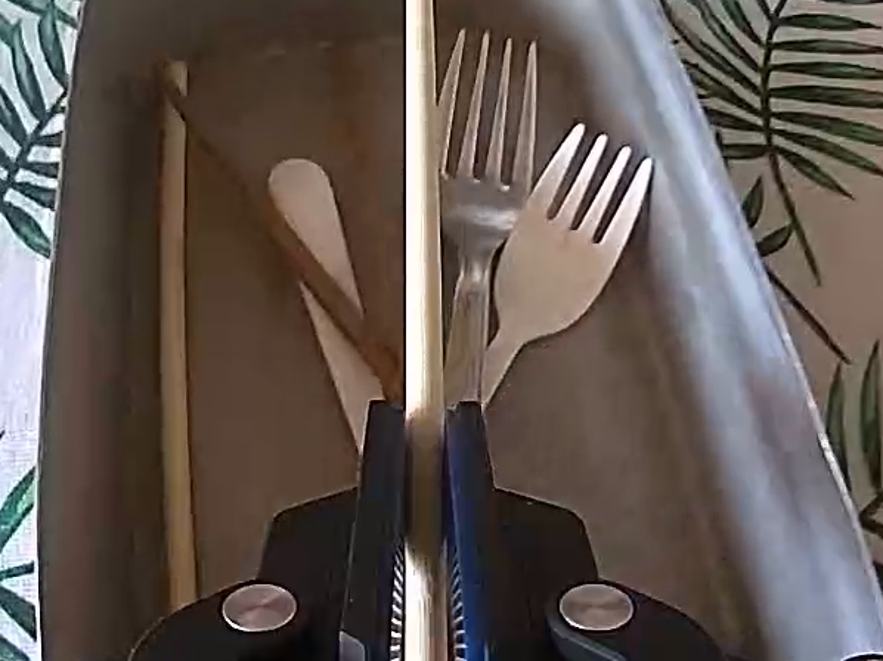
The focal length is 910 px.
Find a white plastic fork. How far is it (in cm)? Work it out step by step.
Position in the image: (578, 216)
Edges: (504, 249), (599, 294)
Apparent span = sqrt((599 - 504)**2 + (294 - 249)**2) = 105 px
Physical span ~ 2.3 cm
Distance from the camera = focal length * physical span / apparent span = 910 * 2.3 / 105 = 19.9 cm
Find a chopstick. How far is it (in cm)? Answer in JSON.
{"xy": [299, 255], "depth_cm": 19.9}
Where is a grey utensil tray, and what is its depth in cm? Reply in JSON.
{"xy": [668, 415], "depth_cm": 18.8}
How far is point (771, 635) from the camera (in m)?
0.149
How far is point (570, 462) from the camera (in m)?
0.181
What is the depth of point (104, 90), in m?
0.182
